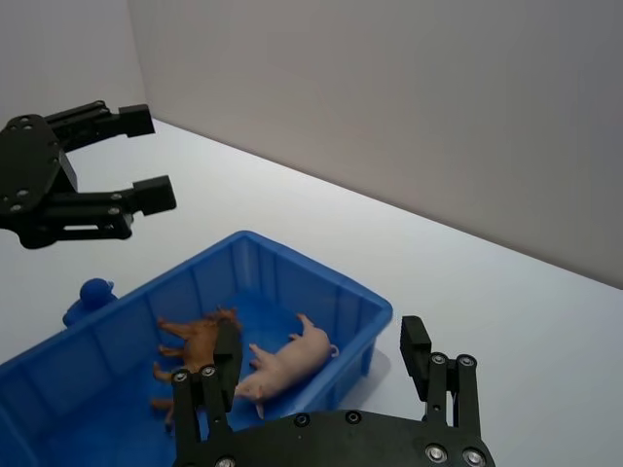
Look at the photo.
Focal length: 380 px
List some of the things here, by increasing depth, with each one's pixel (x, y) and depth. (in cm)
1. blue plastic bin: [81, 397]; 30.1 cm
2. pink toy pig: [303, 356]; 31.4 cm
3. brown toy animal: [200, 337]; 32.7 cm
4. blue rubber duck: [95, 293]; 36.1 cm

